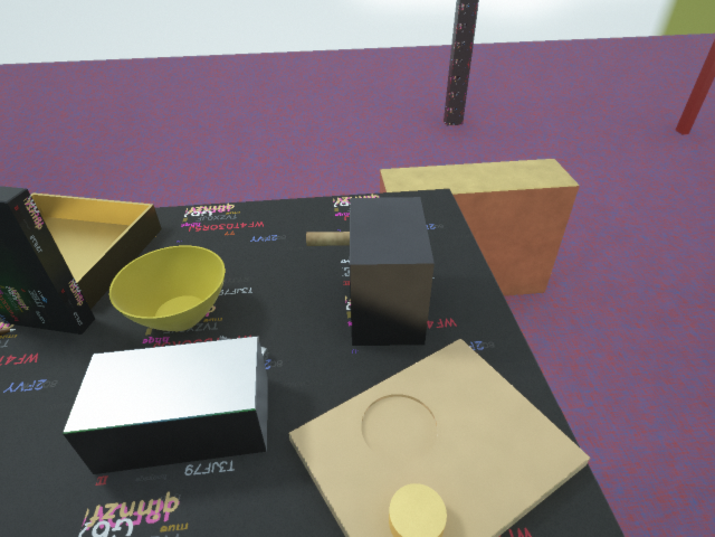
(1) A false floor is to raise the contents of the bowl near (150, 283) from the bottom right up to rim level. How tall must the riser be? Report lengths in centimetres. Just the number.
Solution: 3.9
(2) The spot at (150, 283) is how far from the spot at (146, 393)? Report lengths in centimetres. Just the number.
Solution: 14.9
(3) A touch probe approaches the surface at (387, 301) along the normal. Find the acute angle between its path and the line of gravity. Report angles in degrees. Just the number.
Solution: 90
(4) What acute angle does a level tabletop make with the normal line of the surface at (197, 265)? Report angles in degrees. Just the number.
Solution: 30
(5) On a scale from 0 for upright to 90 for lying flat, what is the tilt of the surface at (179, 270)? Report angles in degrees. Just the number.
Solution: 32
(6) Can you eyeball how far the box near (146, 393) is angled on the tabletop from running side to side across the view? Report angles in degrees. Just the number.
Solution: 8
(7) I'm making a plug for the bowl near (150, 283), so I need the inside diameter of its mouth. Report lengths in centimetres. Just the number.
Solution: 8.9
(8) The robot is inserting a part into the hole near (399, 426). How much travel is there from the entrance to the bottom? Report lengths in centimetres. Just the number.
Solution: 0.3
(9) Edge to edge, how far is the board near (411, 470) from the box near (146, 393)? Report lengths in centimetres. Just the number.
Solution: 1.6
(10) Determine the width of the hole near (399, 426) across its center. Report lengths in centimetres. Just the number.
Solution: 5.3
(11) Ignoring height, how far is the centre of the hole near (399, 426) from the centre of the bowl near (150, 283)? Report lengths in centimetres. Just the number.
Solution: 22.0
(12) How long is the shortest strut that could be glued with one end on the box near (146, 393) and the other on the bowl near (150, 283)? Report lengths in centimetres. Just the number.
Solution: 3.4
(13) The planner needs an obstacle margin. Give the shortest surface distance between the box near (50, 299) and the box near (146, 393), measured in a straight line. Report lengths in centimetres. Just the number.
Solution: 8.5
